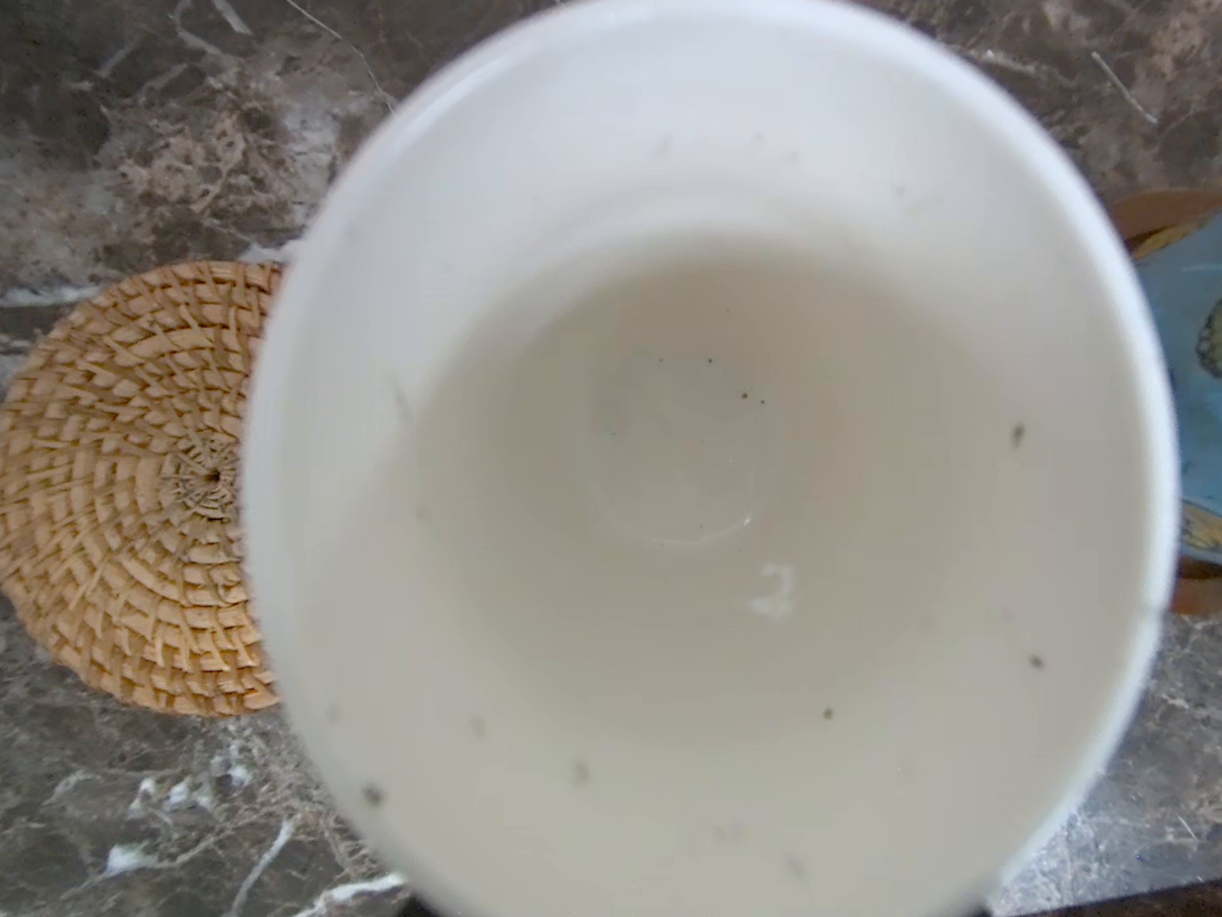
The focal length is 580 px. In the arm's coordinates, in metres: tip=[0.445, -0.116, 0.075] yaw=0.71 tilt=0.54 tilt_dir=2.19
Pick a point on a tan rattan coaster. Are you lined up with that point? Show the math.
Tan rattan coaster: at (120, 418)
Where the gripper would land: (671, 626)
Error right in the image ≈ -0.139 m
Error up in the image ≈ 0.052 m
Image right, in the arm's axes = (cos(yaw), sin(yaw)) = (cos(0.71), sin(0.71)) = (0.758, 0.652)
Image up, in the arm's axes = (-sin(yaw), cos(yaw)) = (-0.652, 0.758)
Move = error right × image right + error up × image up = -0.139 × (0.758, 0.652) + 0.052 × (-0.652, 0.758) = (-0.139, -0.051) m
Target = tip + move = (0.445, -0.116) + (-0.139, -0.051) = (0.306, -0.167) m
Length of the move = √((-0.139)² + (-0.051)²) = 0.148 m
Lined up (within 0.02 m)? 0.148 ≥ 0.02, so no
